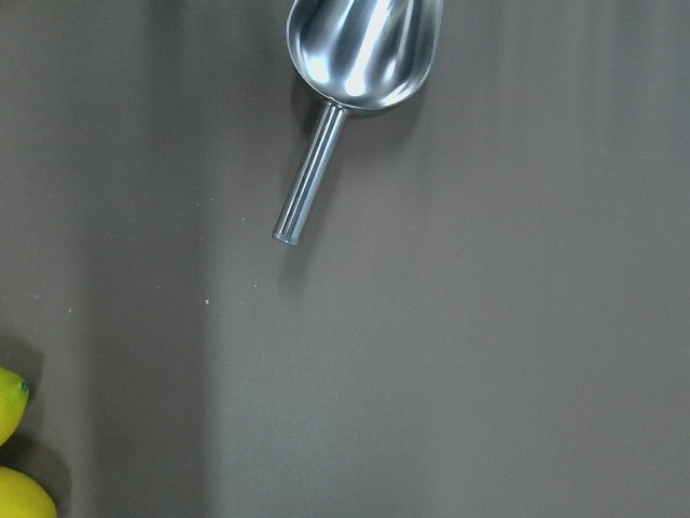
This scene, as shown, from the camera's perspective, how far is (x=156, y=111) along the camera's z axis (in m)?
0.356

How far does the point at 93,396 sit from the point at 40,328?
0.062m

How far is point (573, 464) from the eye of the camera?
1.328ft

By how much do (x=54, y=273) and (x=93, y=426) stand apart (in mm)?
117

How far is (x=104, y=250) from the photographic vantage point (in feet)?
1.181

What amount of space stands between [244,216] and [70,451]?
217mm

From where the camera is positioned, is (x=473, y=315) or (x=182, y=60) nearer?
(x=182, y=60)

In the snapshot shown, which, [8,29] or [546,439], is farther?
[546,439]

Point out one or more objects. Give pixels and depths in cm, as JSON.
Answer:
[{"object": "metal scoop", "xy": [366, 50], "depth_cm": 34.1}]

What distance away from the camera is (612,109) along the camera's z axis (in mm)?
385

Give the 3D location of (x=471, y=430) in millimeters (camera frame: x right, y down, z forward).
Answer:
(99, 137, 395)

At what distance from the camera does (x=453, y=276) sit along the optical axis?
384mm

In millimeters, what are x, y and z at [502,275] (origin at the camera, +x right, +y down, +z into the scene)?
(122, 14, 388)

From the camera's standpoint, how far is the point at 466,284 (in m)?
0.386

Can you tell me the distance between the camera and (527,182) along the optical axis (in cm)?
38.4

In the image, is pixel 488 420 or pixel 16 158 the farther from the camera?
pixel 488 420

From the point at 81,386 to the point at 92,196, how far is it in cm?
13.9

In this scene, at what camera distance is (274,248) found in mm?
370
